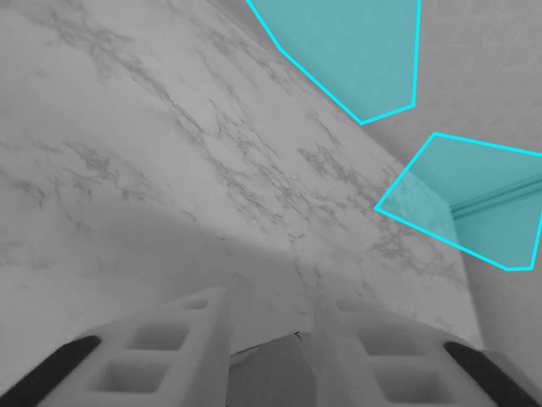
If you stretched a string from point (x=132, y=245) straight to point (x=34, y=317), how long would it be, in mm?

85

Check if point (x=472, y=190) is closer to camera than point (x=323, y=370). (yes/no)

No.

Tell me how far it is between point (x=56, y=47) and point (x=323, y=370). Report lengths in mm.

360

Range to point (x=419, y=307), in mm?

569

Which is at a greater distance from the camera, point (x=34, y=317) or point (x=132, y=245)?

point (x=132, y=245)

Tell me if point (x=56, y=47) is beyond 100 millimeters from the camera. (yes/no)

Yes.

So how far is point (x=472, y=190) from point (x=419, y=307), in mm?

445

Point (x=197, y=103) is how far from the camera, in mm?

399

